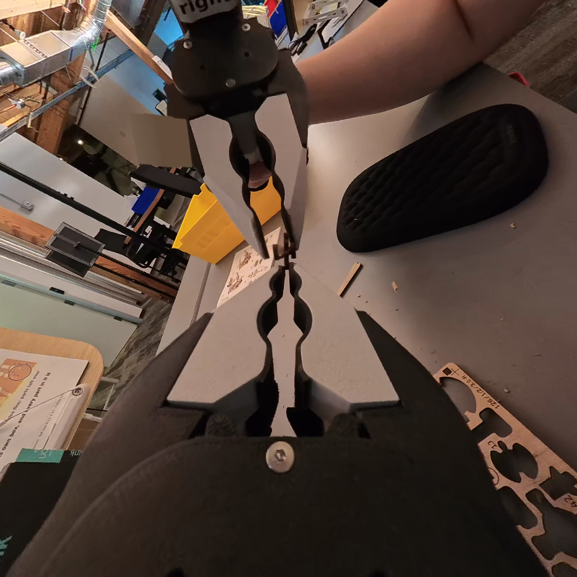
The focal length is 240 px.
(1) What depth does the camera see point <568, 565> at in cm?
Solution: 10.1 cm.
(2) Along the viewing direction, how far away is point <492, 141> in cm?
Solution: 20.5 cm.
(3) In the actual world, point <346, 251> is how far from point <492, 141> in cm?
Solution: 15.7 cm.
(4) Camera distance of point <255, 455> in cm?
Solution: 5.0 cm.
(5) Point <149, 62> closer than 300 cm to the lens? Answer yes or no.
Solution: No.
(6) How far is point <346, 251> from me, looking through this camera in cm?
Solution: 29.6 cm.
